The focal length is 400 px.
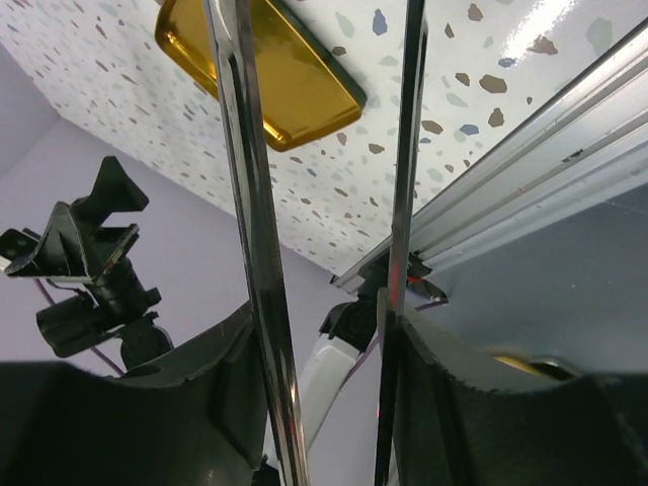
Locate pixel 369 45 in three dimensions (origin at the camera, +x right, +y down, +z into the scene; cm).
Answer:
(2.7, -15.1, 29.2)

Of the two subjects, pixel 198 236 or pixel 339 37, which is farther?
pixel 198 236

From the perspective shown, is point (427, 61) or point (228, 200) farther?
point (228, 200)

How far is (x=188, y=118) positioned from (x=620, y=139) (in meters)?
0.50

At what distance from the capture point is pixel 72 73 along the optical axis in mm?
615

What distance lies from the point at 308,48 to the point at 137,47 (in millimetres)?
266

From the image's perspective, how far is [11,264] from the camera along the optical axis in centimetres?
42.2

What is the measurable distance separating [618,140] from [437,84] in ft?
0.41

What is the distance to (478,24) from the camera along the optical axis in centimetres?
23.9

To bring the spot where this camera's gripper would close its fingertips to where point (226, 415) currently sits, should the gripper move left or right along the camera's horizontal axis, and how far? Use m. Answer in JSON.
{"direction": "left", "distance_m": 0.019}

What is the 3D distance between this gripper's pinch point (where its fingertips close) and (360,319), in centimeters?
46.4

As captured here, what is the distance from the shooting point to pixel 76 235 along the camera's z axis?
0.39 meters

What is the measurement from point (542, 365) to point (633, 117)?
1.829 feet

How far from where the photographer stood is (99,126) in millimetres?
783

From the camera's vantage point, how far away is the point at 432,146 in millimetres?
356

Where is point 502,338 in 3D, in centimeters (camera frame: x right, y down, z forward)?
(29.8, 15.6, 69.1)

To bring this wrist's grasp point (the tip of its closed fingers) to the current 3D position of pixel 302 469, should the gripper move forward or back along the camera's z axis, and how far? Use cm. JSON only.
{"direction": "back", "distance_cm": 3.8}

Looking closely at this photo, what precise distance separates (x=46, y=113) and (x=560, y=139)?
97.9 cm

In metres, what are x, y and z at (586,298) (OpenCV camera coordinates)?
(0.284, 0.055, 0.440)

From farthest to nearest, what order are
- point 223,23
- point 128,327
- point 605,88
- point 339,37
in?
point 128,327 → point 339,37 → point 605,88 → point 223,23

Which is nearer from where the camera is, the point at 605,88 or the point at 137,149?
the point at 605,88

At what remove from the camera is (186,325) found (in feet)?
2.80

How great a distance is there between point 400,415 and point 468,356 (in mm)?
36

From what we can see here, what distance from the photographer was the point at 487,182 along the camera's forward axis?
35.9 cm

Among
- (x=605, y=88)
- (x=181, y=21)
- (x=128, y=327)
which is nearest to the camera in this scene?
(x=605, y=88)

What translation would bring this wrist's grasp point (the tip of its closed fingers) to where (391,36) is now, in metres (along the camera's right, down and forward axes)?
(0.043, -0.166, 0.127)

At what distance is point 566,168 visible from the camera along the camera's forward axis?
11.80 inches
